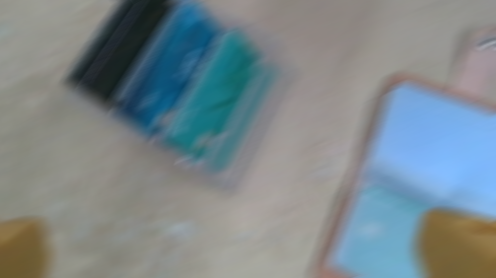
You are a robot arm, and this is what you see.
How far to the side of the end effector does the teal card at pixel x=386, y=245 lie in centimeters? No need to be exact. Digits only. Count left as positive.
-10

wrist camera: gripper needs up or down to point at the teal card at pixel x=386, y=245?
down

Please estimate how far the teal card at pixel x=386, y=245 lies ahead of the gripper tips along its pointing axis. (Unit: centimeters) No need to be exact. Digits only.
10

